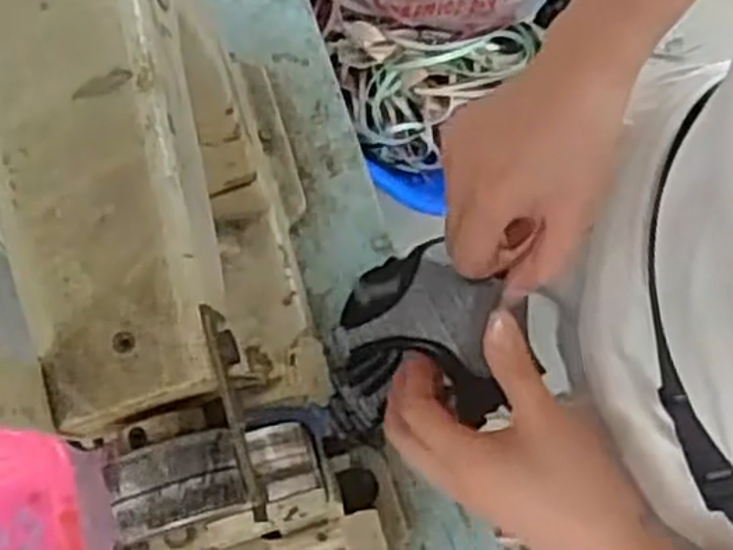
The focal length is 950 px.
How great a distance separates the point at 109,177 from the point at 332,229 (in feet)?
1.381

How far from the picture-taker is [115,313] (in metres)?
0.277

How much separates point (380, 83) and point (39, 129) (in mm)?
1157

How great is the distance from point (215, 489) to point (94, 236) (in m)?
0.081

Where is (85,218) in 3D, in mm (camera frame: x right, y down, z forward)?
(-84, -18, 283)

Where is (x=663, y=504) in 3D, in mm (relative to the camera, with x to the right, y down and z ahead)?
(141, 107, 467)

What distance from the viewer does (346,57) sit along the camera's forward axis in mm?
1419

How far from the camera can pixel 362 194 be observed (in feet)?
2.334

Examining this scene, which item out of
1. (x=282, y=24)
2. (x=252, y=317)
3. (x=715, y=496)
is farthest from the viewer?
(x=282, y=24)

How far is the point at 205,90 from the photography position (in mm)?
479

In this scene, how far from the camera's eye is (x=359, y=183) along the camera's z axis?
2.339ft

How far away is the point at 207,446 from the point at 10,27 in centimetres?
14.7

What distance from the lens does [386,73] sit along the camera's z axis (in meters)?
1.412

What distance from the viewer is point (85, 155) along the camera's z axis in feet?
0.944

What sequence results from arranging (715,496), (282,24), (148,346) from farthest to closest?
(282,24) → (715,496) → (148,346)

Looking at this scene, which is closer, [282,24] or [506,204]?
[506,204]

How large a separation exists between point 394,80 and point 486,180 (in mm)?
1016

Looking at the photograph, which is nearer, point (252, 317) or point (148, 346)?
point (148, 346)

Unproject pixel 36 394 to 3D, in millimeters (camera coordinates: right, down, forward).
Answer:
(-88, 31, 258)

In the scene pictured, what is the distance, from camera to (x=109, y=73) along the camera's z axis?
0.971 feet

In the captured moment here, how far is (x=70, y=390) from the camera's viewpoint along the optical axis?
0.271 metres

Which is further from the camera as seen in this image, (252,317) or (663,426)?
(252,317)
